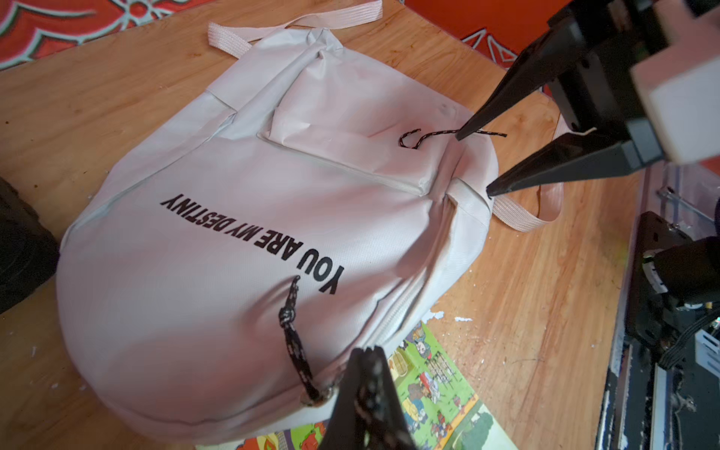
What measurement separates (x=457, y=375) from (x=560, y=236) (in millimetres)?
225

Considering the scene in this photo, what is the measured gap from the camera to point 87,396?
184 millimetres

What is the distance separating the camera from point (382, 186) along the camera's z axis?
25.0 cm

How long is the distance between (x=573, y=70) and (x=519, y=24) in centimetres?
45.1

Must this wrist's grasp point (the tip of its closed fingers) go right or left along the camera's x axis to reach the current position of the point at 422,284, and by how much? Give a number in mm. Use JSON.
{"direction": "right", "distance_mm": 37}

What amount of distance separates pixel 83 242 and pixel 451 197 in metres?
0.296

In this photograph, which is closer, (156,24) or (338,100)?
(338,100)

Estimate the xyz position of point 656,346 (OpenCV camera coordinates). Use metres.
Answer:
(0.321, 0.135, 0.278)

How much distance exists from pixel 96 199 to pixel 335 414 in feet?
0.911

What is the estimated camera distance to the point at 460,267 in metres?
0.185

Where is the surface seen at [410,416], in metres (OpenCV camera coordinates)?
(0.036, 0.153, 0.207)

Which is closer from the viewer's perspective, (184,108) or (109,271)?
(109,271)

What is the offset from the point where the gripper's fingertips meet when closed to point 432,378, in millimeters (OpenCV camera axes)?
(61, 84, 130)

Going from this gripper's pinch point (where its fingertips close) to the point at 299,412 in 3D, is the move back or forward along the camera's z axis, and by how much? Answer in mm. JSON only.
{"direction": "forward", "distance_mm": 29}

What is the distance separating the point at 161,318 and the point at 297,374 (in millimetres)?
92

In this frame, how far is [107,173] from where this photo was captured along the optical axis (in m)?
0.259

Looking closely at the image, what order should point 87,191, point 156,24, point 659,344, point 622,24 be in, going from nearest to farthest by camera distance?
point 622,24 < point 87,191 < point 659,344 < point 156,24

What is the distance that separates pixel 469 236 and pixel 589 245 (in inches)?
9.96

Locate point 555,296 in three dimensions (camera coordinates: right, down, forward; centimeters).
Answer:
(21.7, 8.6, 28.8)

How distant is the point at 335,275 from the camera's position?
0.547ft

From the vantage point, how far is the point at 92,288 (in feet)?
0.539

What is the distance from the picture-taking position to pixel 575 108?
0.179 meters

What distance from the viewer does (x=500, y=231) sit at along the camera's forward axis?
12.42 inches

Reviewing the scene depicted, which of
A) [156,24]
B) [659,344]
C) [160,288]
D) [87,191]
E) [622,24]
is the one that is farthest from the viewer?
[156,24]

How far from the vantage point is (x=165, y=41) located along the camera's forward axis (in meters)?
0.355

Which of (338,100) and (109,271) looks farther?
(338,100)

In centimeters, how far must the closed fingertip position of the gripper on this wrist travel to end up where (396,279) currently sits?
7.2
